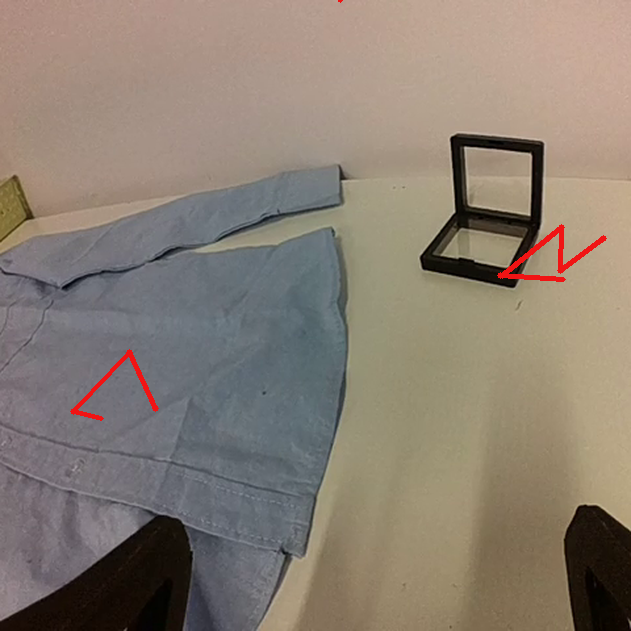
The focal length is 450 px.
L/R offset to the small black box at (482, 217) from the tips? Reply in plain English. Probably 3.4 in to the right.
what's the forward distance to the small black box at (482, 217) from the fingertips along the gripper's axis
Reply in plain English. That'd be 11.2 in.
